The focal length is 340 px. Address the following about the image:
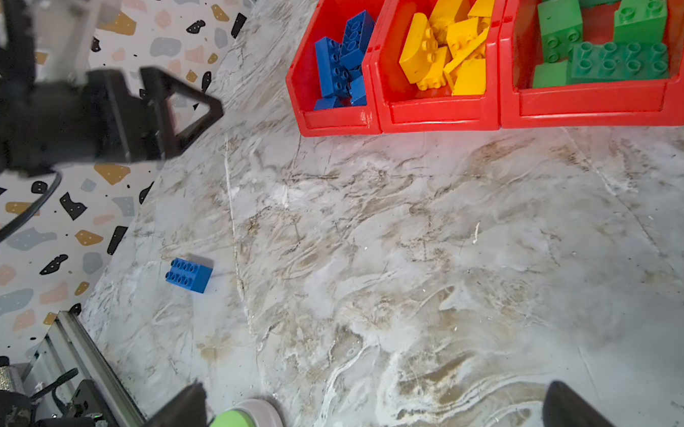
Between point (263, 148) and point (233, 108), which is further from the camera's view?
point (233, 108)

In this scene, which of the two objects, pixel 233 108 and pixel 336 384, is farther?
pixel 233 108

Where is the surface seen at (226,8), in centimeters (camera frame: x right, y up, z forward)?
(-25.2, 42.7, 77.3)

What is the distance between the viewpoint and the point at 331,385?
0.309 metres

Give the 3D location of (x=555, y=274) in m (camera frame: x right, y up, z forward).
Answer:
(0.158, -0.042, 0.237)

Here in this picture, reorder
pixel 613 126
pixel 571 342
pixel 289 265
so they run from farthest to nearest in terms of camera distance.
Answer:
1. pixel 289 265
2. pixel 613 126
3. pixel 571 342

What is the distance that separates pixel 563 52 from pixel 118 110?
1.200 feet

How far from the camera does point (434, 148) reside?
34.1 centimetres

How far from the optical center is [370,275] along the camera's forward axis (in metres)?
0.329

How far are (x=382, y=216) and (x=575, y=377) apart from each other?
201 mm

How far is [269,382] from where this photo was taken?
0.350 metres

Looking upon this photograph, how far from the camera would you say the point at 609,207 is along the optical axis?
0.760 feet

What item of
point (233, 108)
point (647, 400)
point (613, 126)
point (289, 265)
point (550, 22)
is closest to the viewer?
point (647, 400)

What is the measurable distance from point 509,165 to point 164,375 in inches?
18.00

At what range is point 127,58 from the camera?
0.673 meters

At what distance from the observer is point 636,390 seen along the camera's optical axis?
190 mm

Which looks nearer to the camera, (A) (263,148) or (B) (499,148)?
(B) (499,148)

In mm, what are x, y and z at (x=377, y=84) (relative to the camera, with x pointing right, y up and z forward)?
(36, 119, 330)

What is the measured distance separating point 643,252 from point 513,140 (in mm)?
130

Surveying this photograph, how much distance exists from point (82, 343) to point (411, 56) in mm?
650

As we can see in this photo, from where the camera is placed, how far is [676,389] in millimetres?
180

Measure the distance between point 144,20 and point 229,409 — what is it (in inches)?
26.56

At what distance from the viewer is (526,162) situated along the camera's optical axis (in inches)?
11.00
